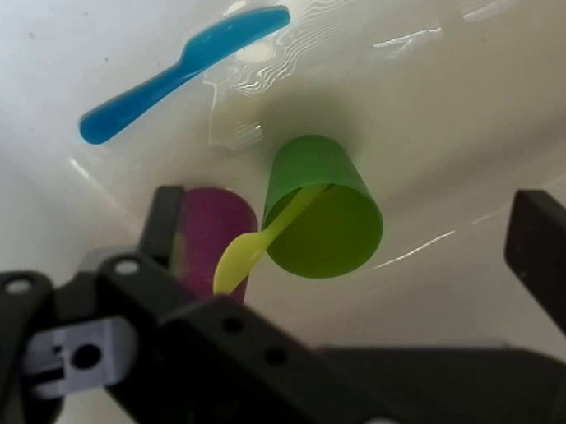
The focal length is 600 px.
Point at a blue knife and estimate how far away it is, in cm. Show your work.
Position in the image: (184, 71)
Edges: (80, 133), (279, 5)
Size in pixels = √((279 − 80)² + (133 − 5)²) = 237 px
Physical size ≈ 16.9 cm
Distance from the camera = focal length × physical size ÷ size in pixels = 600 × 16.9 ÷ 237 = 42.8 cm
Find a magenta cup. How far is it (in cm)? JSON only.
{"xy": [214, 223], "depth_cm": 43.7}
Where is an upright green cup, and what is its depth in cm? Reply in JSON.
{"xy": [331, 236], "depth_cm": 41.8}
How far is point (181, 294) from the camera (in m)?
0.104
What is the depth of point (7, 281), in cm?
10.7
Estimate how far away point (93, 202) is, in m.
0.467
